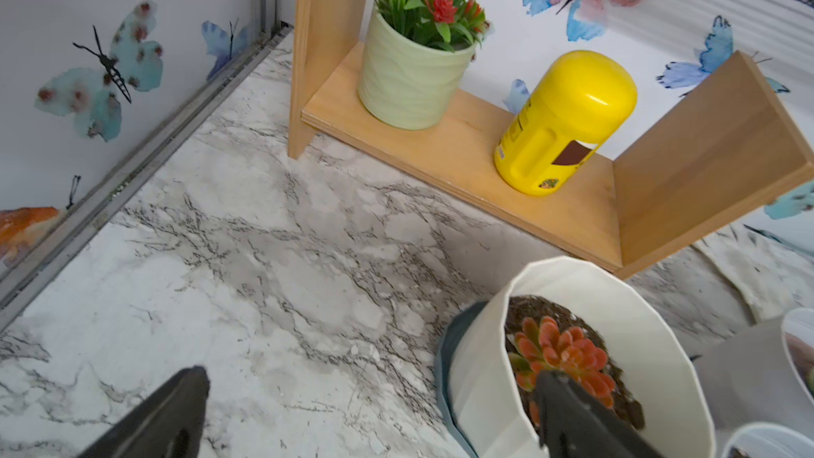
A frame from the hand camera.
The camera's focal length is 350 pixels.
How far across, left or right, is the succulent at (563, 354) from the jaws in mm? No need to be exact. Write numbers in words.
right: one hundred twenty-five millimetres
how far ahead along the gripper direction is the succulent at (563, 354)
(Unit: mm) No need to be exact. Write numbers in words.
ninety-four millimetres
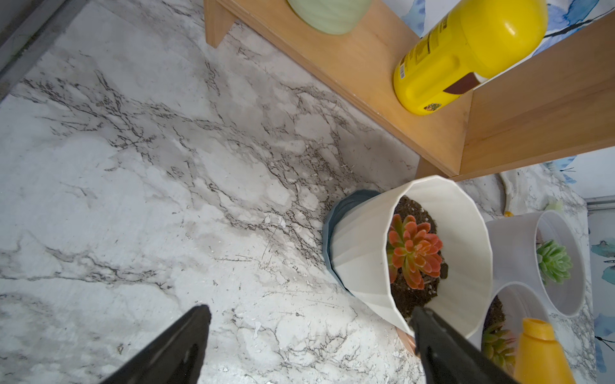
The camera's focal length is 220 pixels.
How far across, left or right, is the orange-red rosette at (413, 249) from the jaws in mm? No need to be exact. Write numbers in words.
right: ninety-six millimetres
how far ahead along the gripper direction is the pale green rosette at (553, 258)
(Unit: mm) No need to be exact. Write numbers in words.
one hundred sixty-one millimetres
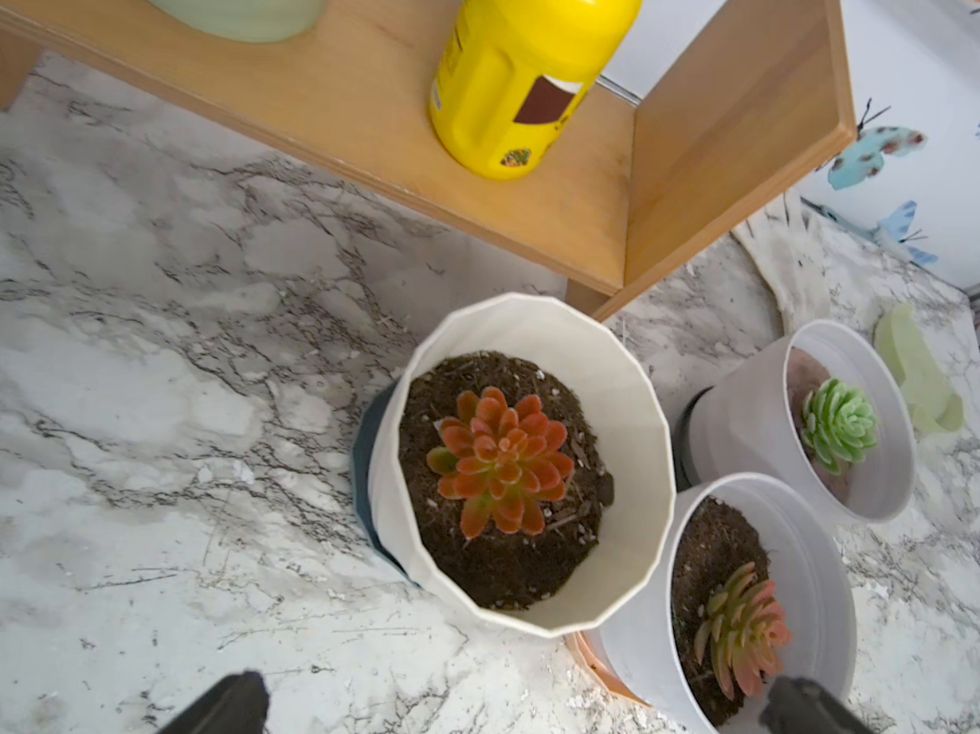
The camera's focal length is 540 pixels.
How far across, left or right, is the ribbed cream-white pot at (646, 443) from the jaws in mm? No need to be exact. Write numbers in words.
right: sixty-six millimetres
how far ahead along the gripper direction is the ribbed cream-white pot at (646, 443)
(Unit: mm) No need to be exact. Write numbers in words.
one hundred sixty-nine millimetres
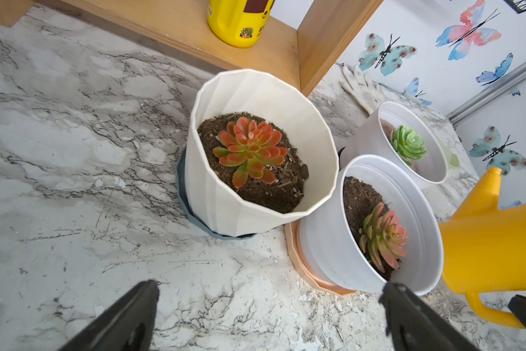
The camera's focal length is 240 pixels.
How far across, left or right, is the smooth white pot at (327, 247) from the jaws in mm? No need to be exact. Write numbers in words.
right: fifty-six millimetres
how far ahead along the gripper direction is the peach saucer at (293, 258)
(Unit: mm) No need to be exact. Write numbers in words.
one hundred forty-four millimetres
